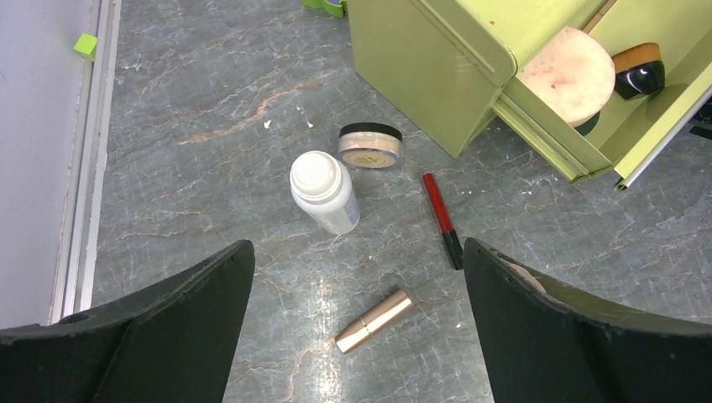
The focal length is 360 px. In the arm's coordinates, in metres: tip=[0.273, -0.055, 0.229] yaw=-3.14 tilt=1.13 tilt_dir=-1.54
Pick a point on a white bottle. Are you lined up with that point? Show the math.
White bottle: pixel (320, 180)
Where the gripper would land if it went straight down: (371, 275)
Gap right in the image ≈ -0.028 m
Gap up in the image ≈ 0.051 m
Image right, in the arm's axes = (cos(yaw), sin(yaw)) = (cos(-3.14), sin(-3.14)) = (-1.000, -0.002)
Image up, in the arm's axes = (-sin(yaw), cos(yaw)) = (0.002, -1.000)
Move = gap right × image right + gap up × image up = -0.028 × (-1.000, -0.002) + 0.051 × (0.002, -1.000) = (0.028, -0.051) m
Target = tip + move = (0.273, -0.055) + (0.028, -0.051) = (0.301, -0.106) m
Length of the move = √(0.028² + (-0.051)²) = 0.058 m
Lined up (within 0.02 m)? 0.058 ≥ 0.02, so no
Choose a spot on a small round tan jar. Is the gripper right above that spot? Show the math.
Small round tan jar: pixel (369, 140)
Where the gripper would land if it went straight down: (371, 275)
Gap right in the image ≈ 0.001 m
Gap up in the image ≈ 0.115 m
Image right, in the arm's axes = (cos(yaw), sin(yaw)) = (cos(-3.14), sin(-3.14)) = (-1.000, -0.002)
Image up, in the arm's axes = (-sin(yaw), cos(yaw)) = (0.002, -1.000)
Move = gap right × image right + gap up × image up = 0.001 × (-1.000, -0.002) + 0.115 × (0.002, -1.000) = (-0.001, -0.115) m
Target = tip + move = (0.273, -0.055) + (-0.001, -0.115) = (0.272, -0.170) m
Length of the move = √((-0.001)² + (-0.115)²) = 0.115 m
Lined up (within 0.02 m)? 0.115 ≥ 0.02, so no
